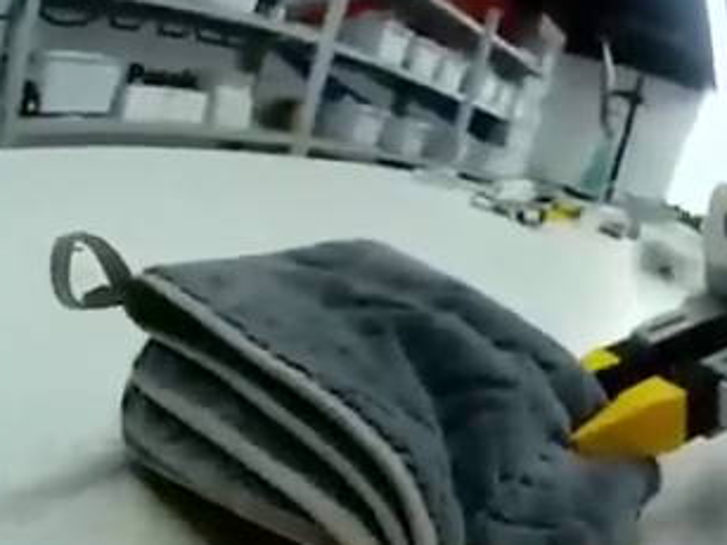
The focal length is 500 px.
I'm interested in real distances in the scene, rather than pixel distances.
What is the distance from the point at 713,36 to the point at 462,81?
2.268m

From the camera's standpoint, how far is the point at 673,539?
19.2cm

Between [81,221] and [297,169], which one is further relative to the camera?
[297,169]

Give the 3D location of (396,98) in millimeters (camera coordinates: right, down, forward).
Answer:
(270, -1543, 4288)

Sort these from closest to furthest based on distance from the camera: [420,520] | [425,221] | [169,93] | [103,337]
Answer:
[420,520]
[103,337]
[425,221]
[169,93]

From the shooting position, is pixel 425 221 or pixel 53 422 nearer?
pixel 53 422

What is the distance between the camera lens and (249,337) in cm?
13.7

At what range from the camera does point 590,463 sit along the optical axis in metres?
0.169

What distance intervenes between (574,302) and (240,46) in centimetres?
294.2

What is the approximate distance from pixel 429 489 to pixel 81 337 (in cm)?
22.3

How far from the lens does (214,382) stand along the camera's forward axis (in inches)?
5.64

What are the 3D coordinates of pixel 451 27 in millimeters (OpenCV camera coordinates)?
(643, -1949, 3618)

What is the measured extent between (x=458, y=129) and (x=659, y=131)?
3.057 m

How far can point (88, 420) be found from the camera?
0.190m

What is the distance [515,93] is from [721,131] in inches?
106.15

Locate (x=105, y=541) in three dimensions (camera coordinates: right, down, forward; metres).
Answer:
(-0.088, 0.085, 0.135)

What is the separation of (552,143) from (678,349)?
6.199m

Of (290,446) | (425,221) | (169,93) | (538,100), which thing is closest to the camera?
(290,446)

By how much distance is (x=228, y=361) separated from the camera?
0.454ft

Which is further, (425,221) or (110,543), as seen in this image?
(425,221)

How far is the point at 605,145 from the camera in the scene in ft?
6.882

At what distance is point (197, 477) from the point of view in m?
0.140

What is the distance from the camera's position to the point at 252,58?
9.889 ft
